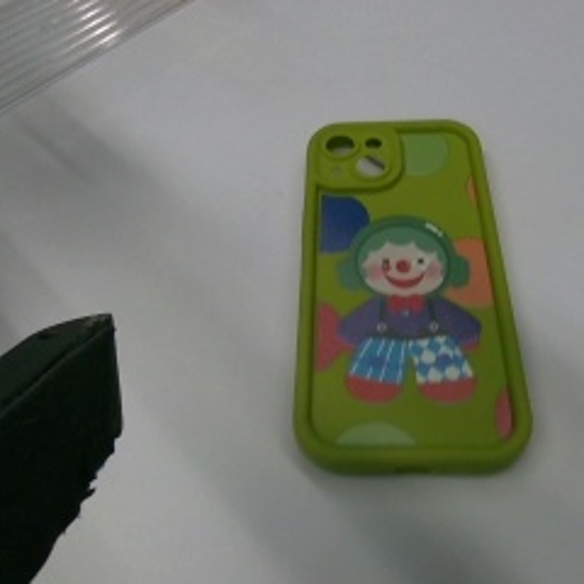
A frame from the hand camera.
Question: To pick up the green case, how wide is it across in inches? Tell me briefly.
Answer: Best guess: 2.9 in.

